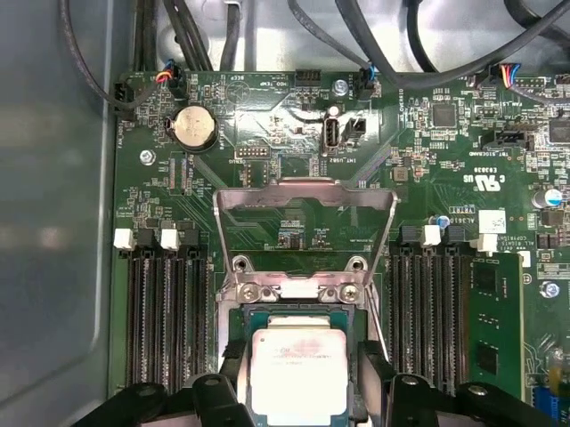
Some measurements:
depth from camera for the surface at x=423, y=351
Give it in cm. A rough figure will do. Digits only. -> 16
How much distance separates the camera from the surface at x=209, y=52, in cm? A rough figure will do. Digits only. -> 19
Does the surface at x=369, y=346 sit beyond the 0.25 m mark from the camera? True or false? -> false
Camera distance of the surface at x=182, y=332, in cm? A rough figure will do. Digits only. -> 17
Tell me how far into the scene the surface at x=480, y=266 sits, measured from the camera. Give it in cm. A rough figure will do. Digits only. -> 15
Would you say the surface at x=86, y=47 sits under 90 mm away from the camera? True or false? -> false
